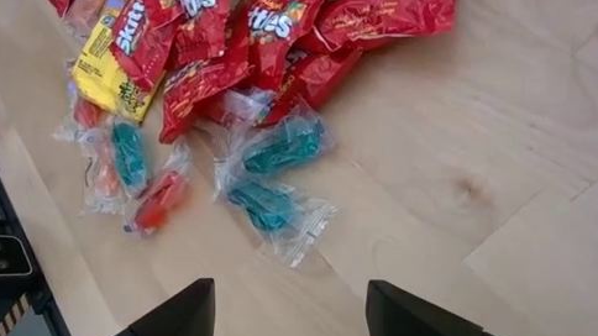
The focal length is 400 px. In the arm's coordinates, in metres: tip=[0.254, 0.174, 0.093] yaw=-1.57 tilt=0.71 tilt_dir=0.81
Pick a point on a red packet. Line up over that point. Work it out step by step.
Red packet: pixel (361, 22)
Spot straight below the gripper: (387, 281)
Error right in the image: about -0.005 m
Error up in the image: about 0.129 m
Image right, in the arm's axes = (cos(yaw), sin(yaw)) = (cos(-1.57), sin(-1.57)) = (0.001, -1.000)
Image up, in the arm's axes = (-sin(yaw), cos(yaw)) = (1.000, 0.001)
Move = error right * image right + error up * image up = -0.005 * (0.001, -1.000) + 0.129 * (1.000, 0.001) = (0.129, 0.005) m
Target = tip + move = (0.254, 0.174) + (0.129, 0.005) = (0.383, 0.179) m
Length of the move = sqrt(0.129^2 + 0.005^2) = 0.129 m
Lined up before moving (within 0.02 m)? 0.129 >= 0.02, so no
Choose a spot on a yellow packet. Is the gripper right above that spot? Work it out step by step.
Yellow packet: pixel (106, 85)
Spot straight below the gripper: (387, 281)
Error right in the image: about -0.196 m
Error up in the image: about 0.141 m
Image right, in the arm's axes = (cos(yaw), sin(yaw)) = (cos(-1.57), sin(-1.57)) = (0.001, -1.000)
Image up, in the arm's axes = (-sin(yaw), cos(yaw)) = (1.000, 0.001)
Move = error right * image right + error up * image up = -0.196 * (0.001, -1.000) + 0.141 * (1.000, 0.001) = (0.141, 0.196) m
Target = tip + move = (0.254, 0.174) + (0.141, 0.196) = (0.395, 0.370) m
Length of the move = sqrt(0.141^2 + 0.196^2) = 0.241 m
Lined up (within 0.02 m)? 0.241 >= 0.02, so no
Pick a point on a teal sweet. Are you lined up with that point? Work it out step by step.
Teal sweet: pixel (127, 143)
Spot straight below the gripper: (387, 281)
Error right in the image: about -0.170 m
Error up in the image: about 0.092 m
Image right, in the arm's axes = (cos(yaw), sin(yaw)) = (cos(-1.57), sin(-1.57)) = (0.001, -1.000)
Image up, in the arm's axes = (-sin(yaw), cos(yaw)) = (1.000, 0.001)
Move = error right * image right + error up * image up = -0.170 * (0.001, -1.000) + 0.092 * (1.000, 0.001) = (0.092, 0.170) m
Target = tip + move = (0.254, 0.174) + (0.092, 0.170) = (0.346, 0.344) m
Length of the move = sqrt(0.092^2 + 0.170^2) = 0.193 m
Lined up (within 0.02 m)? 0.193 >= 0.02, so no
